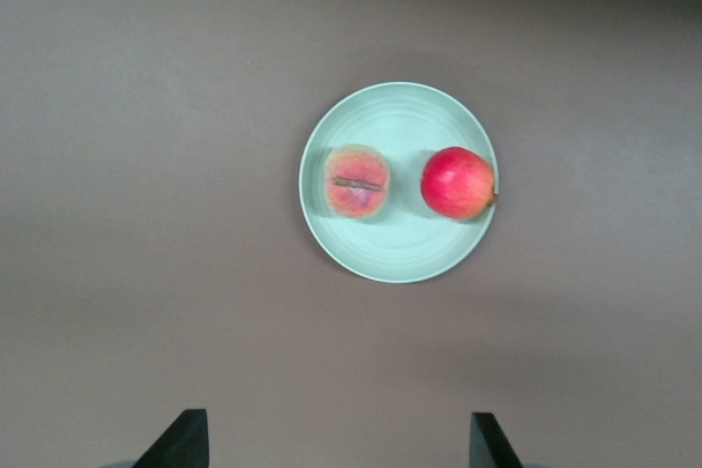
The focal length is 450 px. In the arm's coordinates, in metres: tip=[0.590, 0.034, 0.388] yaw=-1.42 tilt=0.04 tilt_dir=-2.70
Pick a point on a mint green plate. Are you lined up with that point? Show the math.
Mint green plate: pixel (406, 243)
Going straight down, the gripper lands at: (356, 261)
Offset right in the picture ≈ 0.061 m
Offset up in the picture ≈ 0.020 m
Picture right, in the arm's axes = (cos(yaw), sin(yaw)) = (cos(-1.42), sin(-1.42)) = (0.150, -0.989)
Picture up, in the arm's axes = (-sin(yaw), cos(yaw)) = (0.989, 0.150)
Move = offset right × picture right + offset up × picture up = 0.061 × (0.150, -0.989) + 0.020 × (0.989, 0.150) = (0.029, -0.057) m
Target = tip + move = (0.590, 0.034) + (0.029, -0.057) = (0.619, -0.023) m
Length of the move = √(0.029² + (-0.057)²) = 0.064 m
Lined up (within 0.02 m)? 0.064 ≥ 0.02, so no
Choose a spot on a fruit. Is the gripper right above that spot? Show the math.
Fruit: pixel (457, 179)
Going straight down, the gripper lands at: (356, 261)
Offset right in the picture ≈ 0.105 m
Offset up in the picture ≈ 0.094 m
Picture right, in the arm's axes = (cos(yaw), sin(yaw)) = (cos(-1.42), sin(-1.42)) = (0.150, -0.989)
Picture up, in the arm's axes = (-sin(yaw), cos(yaw)) = (0.989, 0.150)
Move = offset right × picture right + offset up × picture up = 0.105 × (0.150, -0.989) + 0.094 × (0.989, 0.150) = (0.109, -0.090) m
Target = tip + move = (0.590, 0.034) + (0.109, -0.090) = (0.699, -0.056) m
Length of the move = √(0.109² + (-0.090)²) = 0.141 m
Lined up (within 0.02 m)? 0.141 ≥ 0.02, so no
